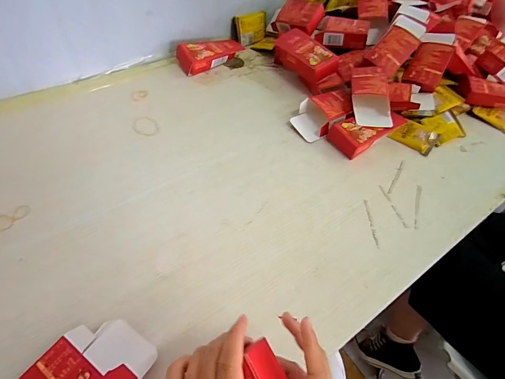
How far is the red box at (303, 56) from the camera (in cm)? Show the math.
Opposite edges: (278, 36), (331, 73)
True size ≈ 14.8 cm
Size in the image = √((331 − 278)² + (73 − 36)²) = 65 px
Focal length ≈ 300 px
Depth = focal length × true size / size in the image = 300 × 14.8 / 65 = 68.3 cm
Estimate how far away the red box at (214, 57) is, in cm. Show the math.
Opposite edges: (176, 54), (244, 49)
True size ≈ 16.5 cm
Size in the image = √((244 − 176)² + (54 − 49)²) = 68 px
Depth = focal length × true size / size in the image = 300 × 16.5 / 68 = 72.8 cm
